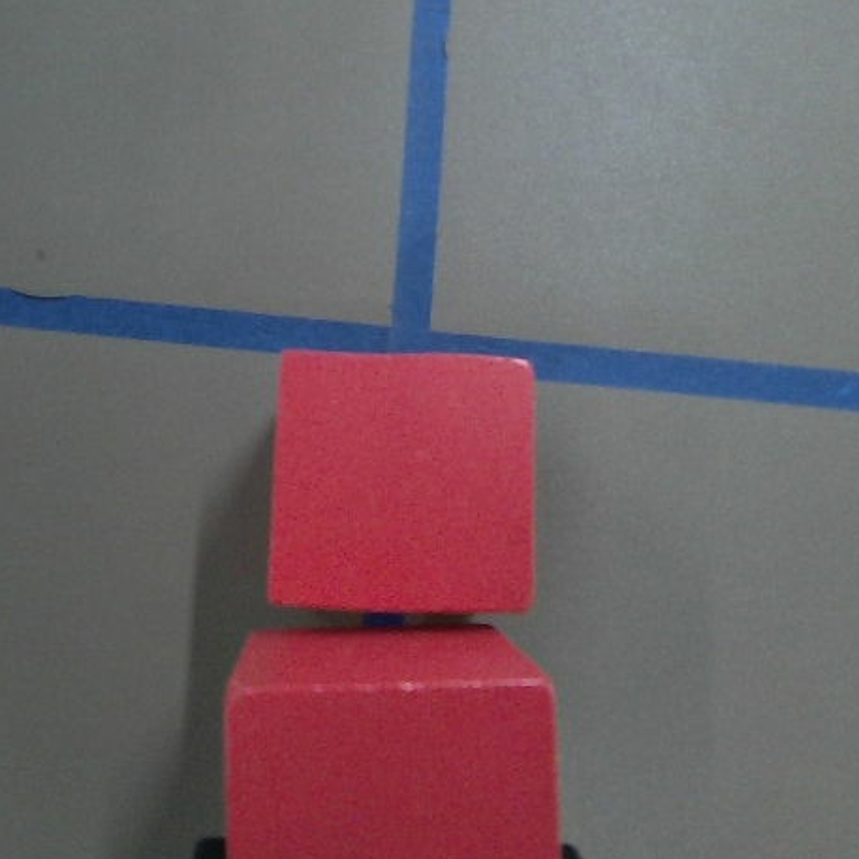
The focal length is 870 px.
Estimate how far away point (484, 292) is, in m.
0.221
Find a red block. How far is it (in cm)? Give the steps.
Position in the image: (401, 450)
Endpoints: (274, 480), (532, 485)
Size in pixels = √((532 − 274)² + (485 − 480)²) = 258 px
True size ≈ 4.9 cm
Depth = focal length × true size / size in pixels = 870 × 4.9 / 258 = 16.5 cm
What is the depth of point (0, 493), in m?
0.217
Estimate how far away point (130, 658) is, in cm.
21.1
